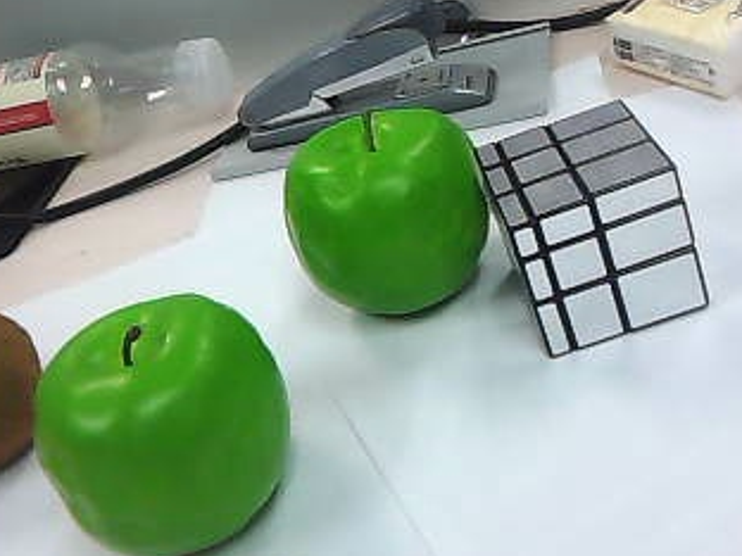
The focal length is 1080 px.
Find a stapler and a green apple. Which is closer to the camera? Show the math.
Stapler: pixel (381, 62), depth ~ 54.8 cm
Green apple: pixel (165, 402), depth ~ 31.9 cm
Compare the depths: 31.9 < 54.8
Answer: green apple
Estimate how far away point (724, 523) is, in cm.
30.0
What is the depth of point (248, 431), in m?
0.334
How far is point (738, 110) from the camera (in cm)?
46.9
